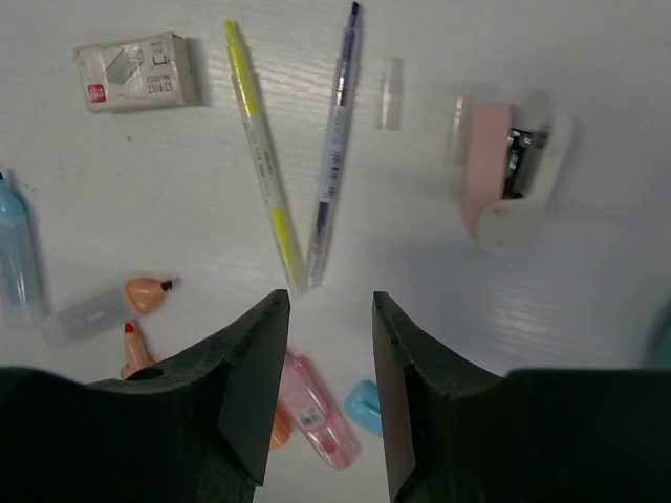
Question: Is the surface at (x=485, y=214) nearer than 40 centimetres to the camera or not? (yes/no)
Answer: Yes.

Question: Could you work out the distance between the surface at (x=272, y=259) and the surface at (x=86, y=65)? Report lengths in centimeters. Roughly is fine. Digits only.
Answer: 13

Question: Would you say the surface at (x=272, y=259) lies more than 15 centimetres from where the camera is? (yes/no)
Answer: Yes.

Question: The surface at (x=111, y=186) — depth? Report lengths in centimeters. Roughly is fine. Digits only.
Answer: 24

